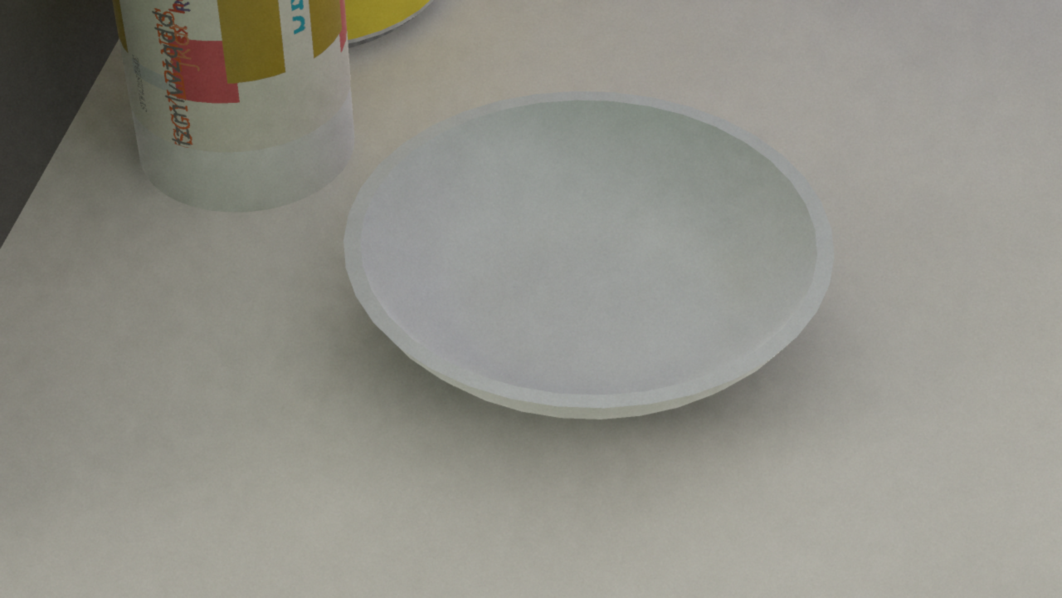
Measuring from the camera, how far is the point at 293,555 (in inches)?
12.41

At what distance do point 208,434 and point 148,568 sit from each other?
3.1 centimetres

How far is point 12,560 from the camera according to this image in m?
0.314

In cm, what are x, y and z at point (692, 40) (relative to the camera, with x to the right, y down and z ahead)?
(3.6, -5.7, 42.6)

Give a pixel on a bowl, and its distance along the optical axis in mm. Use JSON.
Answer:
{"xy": [588, 252], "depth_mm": 366}

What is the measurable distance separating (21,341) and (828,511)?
0.490 ft

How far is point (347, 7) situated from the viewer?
0.412m

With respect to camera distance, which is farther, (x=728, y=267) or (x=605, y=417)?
(x=728, y=267)

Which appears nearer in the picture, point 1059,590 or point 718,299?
point 1059,590

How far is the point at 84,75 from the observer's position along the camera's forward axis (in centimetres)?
40.8

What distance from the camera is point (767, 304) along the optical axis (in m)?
0.346

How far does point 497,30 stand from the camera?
42.9 cm

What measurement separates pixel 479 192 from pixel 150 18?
0.070 m

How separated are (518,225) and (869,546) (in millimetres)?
97

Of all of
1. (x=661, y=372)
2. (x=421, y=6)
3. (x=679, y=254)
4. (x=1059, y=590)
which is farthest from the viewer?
(x=421, y=6)

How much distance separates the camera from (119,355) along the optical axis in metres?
0.351

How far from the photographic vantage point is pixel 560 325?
0.351 metres

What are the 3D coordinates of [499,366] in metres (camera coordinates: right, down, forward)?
(-0.006, 0.012, 0.342)
